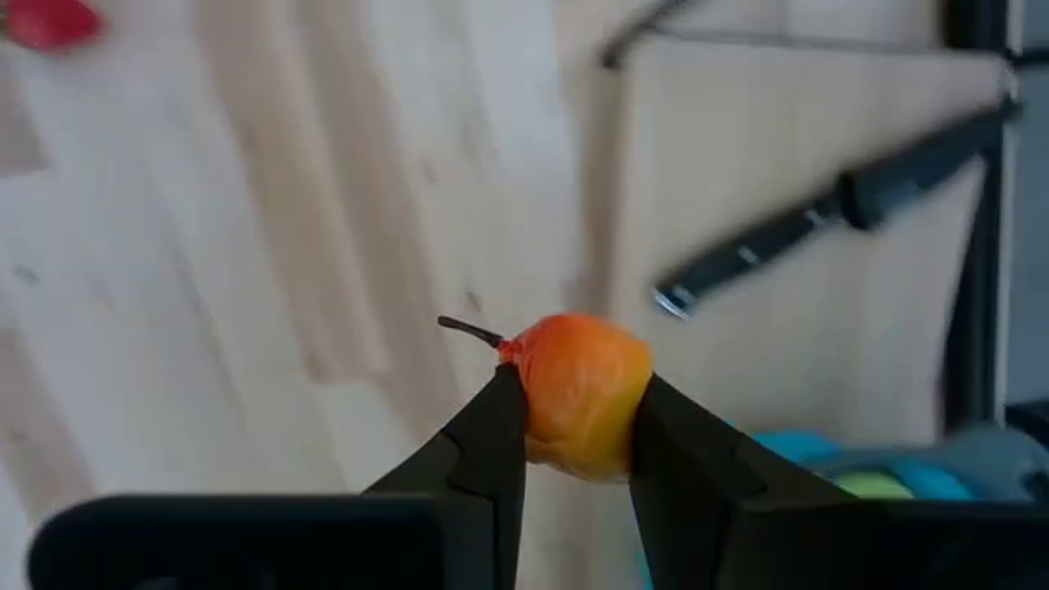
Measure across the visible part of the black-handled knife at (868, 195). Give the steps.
Physical size ~ 19.7 cm
Endpoints: (654, 298), (1000, 132)
Size in pixels = sqrt((1000 - 654)**2 + (298 - 132)**2) = 384 px
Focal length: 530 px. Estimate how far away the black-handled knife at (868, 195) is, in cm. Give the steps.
Depth = focal length * physical size / size in pixels = 530 * 19.7 / 384 = 27.2 cm
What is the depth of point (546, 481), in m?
0.34
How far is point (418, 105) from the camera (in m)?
0.28
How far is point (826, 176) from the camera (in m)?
0.27
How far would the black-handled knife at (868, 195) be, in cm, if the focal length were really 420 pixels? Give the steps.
Depth = focal length * physical size / size in pixels = 420 * 19.7 / 384 = 21.5 cm
